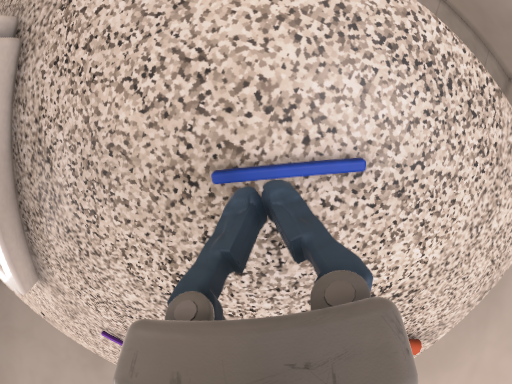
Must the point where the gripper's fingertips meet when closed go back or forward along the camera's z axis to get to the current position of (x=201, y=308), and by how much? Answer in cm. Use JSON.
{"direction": "back", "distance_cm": 5.5}

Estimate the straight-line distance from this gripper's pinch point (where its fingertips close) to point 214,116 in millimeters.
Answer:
80

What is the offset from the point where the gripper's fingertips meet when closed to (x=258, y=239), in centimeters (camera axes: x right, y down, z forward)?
(-0.2, 3.9, 8.2)

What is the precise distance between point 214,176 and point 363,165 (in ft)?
0.372

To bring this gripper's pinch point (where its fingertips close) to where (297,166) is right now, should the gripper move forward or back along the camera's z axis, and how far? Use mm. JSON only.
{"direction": "forward", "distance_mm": 41}

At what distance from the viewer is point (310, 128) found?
0.161 metres

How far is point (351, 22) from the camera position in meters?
0.124

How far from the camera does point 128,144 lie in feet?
0.573

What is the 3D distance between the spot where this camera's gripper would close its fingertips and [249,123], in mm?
68

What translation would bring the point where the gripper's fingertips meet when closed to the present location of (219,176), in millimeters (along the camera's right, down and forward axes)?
(-32, -15, 48)

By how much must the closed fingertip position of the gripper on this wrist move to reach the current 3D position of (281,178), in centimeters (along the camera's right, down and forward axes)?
(1.5, -1.4, 5.6)

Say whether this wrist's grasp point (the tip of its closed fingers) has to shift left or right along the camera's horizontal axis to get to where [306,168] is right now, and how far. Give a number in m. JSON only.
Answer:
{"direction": "right", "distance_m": 0.032}

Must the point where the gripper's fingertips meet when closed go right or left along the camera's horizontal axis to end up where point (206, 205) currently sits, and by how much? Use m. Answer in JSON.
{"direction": "left", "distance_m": 0.047}

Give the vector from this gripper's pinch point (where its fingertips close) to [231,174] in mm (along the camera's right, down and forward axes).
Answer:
(-23, -17, 47)

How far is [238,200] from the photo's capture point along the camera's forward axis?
0.109 m

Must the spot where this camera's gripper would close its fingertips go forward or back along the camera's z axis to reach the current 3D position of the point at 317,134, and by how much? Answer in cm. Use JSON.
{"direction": "forward", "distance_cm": 4.0}

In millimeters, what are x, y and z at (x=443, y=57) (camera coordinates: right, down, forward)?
(157, -113, 123)

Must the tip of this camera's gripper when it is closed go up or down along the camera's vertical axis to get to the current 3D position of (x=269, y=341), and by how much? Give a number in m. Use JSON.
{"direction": "down", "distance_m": 0.027}
